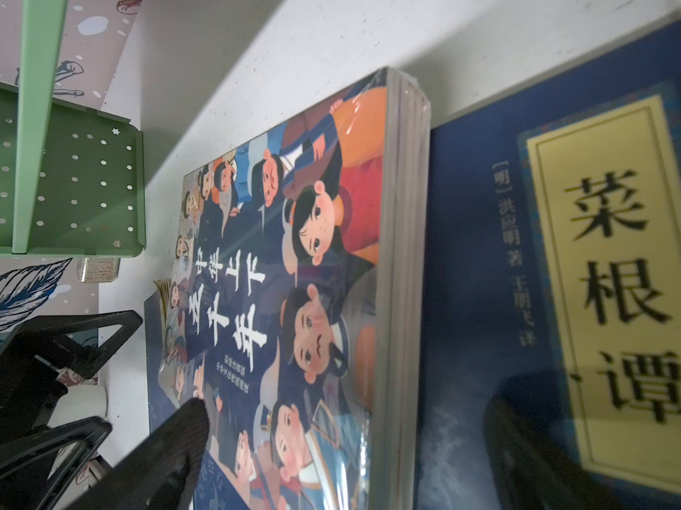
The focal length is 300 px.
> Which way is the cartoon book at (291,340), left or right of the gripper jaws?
Left
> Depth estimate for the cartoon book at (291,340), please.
Approximately 12.1cm
